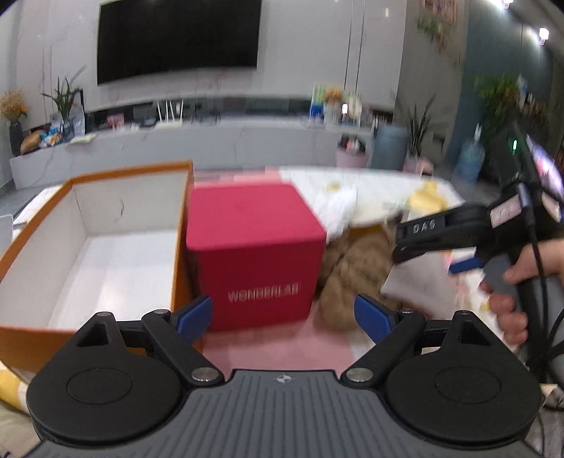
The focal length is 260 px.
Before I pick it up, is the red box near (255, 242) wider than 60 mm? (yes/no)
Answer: yes
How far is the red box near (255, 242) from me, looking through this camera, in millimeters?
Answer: roughly 201 mm
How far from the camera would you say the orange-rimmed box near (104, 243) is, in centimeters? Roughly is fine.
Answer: roughly 35 cm
